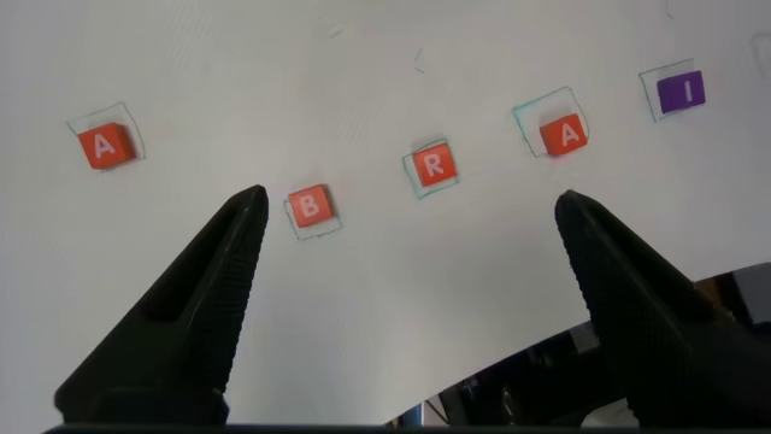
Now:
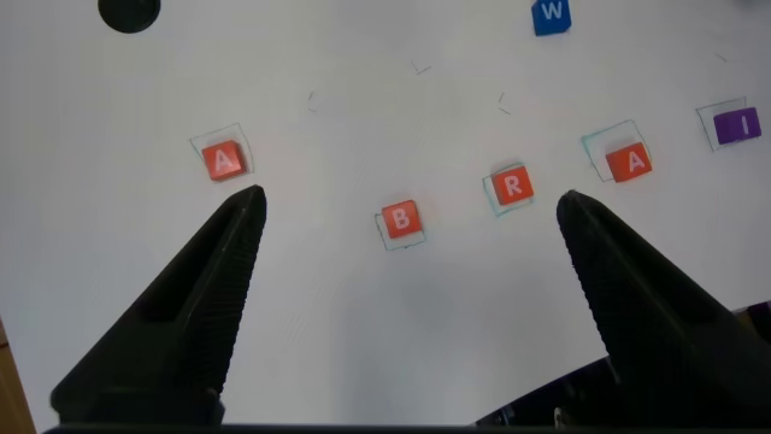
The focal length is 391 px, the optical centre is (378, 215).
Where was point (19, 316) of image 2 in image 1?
out of view
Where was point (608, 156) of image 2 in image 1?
[542, 128]
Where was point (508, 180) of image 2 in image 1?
[428, 159]
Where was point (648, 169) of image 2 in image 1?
[583, 142]
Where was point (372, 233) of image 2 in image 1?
[282, 221]
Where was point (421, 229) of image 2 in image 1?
[335, 216]
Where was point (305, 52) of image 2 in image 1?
[195, 16]
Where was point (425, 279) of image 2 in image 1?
[342, 269]
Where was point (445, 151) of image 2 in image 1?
[359, 127]
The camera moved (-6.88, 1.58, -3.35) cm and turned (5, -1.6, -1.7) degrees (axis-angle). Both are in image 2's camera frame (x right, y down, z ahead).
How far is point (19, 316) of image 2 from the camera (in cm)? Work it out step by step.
Same point in image 1: out of view, so can't triangulate
Estimated depth ≈ 35.7 cm
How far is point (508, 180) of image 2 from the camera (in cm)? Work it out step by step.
Same point in image 1: (428, 159)
Lens distortion: small
Without the rotation = (428, 159) rotated by (-5, 1.6, 1.7) degrees = (440, 195)
Parallax in x = 440 − 508 = -68 px
Pixels from centre = 440 − 378 = 62 px
Depth = (focal length × move right − pixels from centre × move ahead) ÷ parallax = (391 × (-6.88) − 62 × (-3.35)) ÷ (-68) = (-2690.08 − (-207.7)) ÷ (-68) = -2482.38 ÷ (-68) = 36.5 cm
